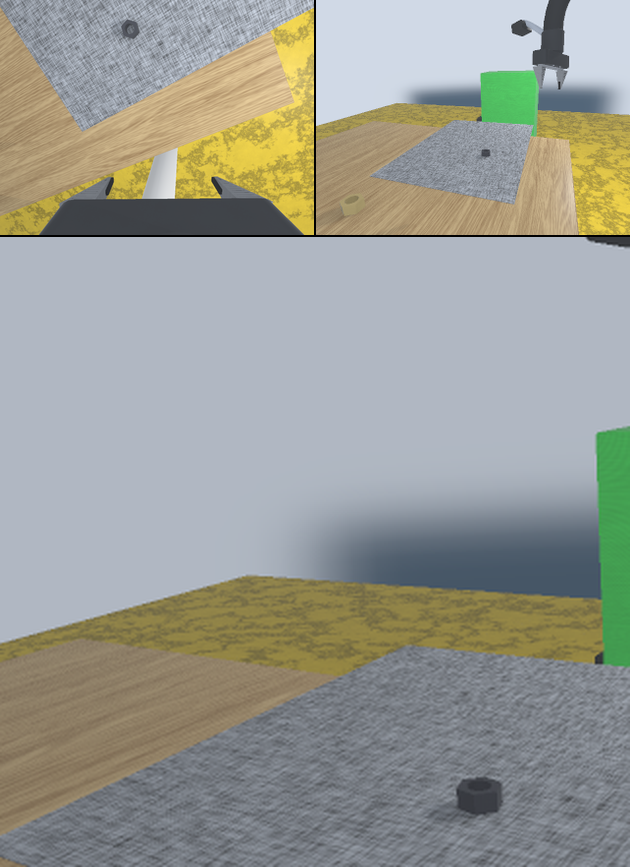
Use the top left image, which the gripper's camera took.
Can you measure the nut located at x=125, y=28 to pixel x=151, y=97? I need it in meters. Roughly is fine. 0.13 m
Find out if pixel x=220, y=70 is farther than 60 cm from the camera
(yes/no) no
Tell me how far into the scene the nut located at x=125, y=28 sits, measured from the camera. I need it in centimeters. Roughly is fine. 31 cm
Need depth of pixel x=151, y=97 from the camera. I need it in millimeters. 347 mm
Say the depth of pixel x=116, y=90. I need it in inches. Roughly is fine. 14 in
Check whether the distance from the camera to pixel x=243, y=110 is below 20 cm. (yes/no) no
